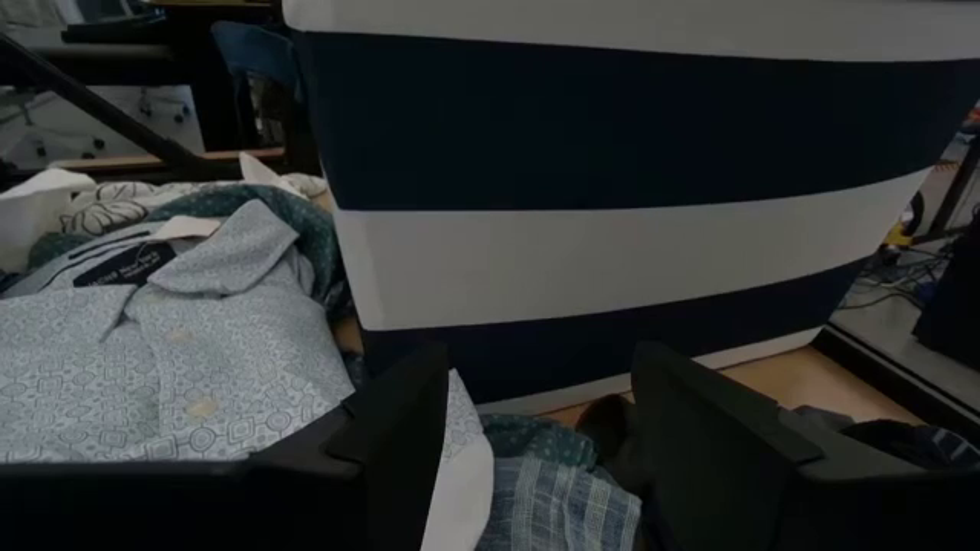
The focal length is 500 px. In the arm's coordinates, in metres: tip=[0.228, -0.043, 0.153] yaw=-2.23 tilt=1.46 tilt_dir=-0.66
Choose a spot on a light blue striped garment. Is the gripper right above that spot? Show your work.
Light blue striped garment: pixel (559, 510)
Going straight down, the gripper lands: below the image
Gap right in the image ≈ 0.021 m
Gap up in the image ≈ 0.053 m
Image right, in the arm's axes = (cos(yaw), sin(yaw)) = (cos(-2.23), sin(-2.23)) = (-0.612, -0.790)
Image up, in the arm's axes = (-sin(yaw), cos(yaw)) = (0.790, -0.612)
Move = gap right * image right + gap up * image up = 0.021 * (-0.612, -0.790) + 0.053 * (0.790, -0.612) = (0.029, -0.049) m
Target = tip + move = (0.228, -0.043) + (0.029, -0.049) = (0.257, -0.092) m
Length of the move = sqrt(0.029^2 + (-0.049)^2) = 0.057 m
Lined up (within 0.02 m)? 0.057 >= 0.02, so no
